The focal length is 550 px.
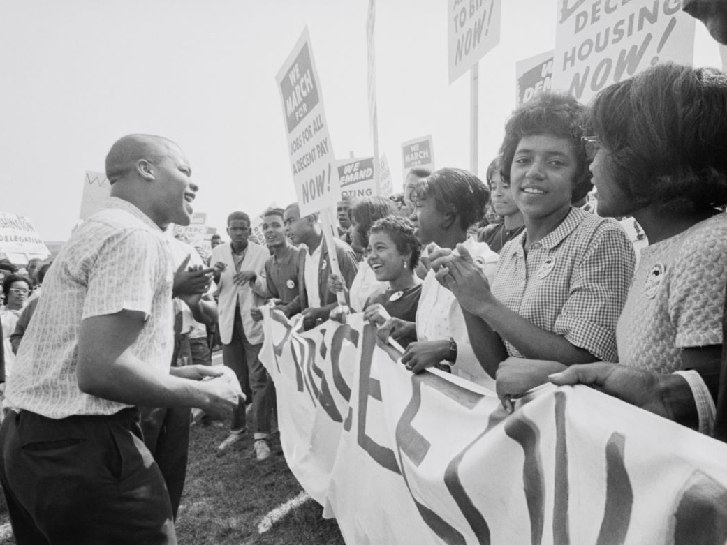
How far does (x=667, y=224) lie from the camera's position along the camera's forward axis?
1.45 m

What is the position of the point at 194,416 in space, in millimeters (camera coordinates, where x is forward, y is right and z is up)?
(6428, -1940, -1654)

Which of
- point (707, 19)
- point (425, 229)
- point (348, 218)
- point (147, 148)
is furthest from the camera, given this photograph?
point (348, 218)

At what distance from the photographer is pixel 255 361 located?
18.5 feet

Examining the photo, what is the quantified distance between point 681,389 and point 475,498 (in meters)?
0.59

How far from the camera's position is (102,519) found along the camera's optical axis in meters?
1.70

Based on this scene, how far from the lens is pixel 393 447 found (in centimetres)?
209

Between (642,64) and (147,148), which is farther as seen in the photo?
(642,64)

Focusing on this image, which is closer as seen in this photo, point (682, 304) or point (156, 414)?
point (682, 304)

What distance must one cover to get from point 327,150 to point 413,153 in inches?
231

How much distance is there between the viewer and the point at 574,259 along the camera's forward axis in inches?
69.7

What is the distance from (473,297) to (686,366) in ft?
2.36

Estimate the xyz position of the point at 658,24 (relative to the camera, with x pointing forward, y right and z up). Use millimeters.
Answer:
(2764, 1494, 1254)

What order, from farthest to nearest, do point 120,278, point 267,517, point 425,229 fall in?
point 267,517 → point 425,229 → point 120,278

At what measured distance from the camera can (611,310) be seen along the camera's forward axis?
1.64 meters

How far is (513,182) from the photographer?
2039 millimetres

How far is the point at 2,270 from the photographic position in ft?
29.6

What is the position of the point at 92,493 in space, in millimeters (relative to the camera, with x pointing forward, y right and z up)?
(1686, -812, -664)

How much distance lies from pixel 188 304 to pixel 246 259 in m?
3.58

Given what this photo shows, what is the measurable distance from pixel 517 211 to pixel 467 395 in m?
1.56

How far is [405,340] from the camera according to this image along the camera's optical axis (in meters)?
2.96

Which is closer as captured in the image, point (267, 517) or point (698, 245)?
point (698, 245)

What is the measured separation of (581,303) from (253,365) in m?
4.40
